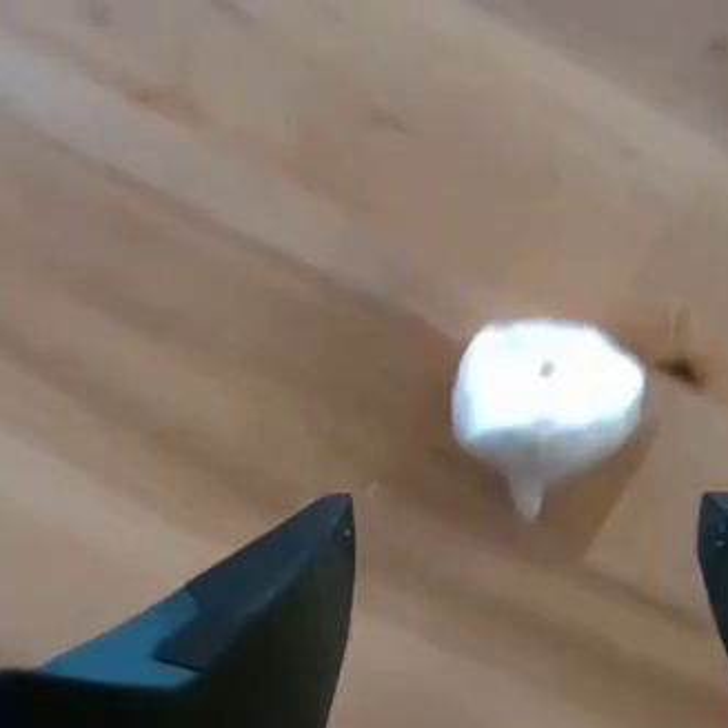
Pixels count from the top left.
Operator: Which way, up or down in the wrist camera picture, should the jaws move so they point straight at the whitish garlic bulb seen at (551, 385)? Reply in plain English.
Robot: Per the wrist feed, pointing the jaws at the whitish garlic bulb seen at (551, 385) needs a move up.
